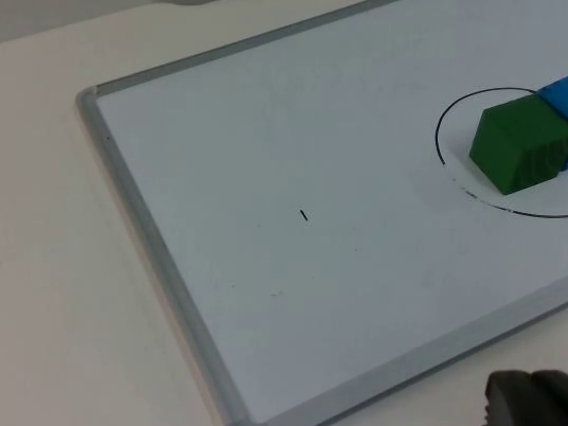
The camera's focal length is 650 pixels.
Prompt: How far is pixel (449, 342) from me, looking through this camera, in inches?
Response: 16.8 in

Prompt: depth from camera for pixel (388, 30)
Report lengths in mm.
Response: 668 mm

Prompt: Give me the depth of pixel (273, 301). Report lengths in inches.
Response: 17.8 in

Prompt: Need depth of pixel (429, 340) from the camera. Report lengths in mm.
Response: 428 mm

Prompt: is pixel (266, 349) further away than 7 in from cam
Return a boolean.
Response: True

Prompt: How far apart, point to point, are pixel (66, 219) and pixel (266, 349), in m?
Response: 0.200 m

